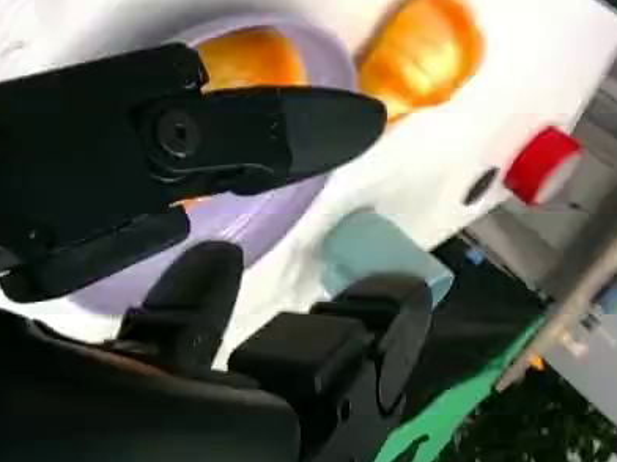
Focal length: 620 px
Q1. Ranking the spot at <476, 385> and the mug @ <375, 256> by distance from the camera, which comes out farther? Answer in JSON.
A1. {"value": "spot at <476, 385>"}

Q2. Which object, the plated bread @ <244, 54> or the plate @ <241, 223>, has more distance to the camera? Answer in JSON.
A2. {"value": "plate"}

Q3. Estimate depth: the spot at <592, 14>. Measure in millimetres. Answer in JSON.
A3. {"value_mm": 601}

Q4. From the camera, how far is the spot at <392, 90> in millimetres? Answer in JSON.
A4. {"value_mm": 384}

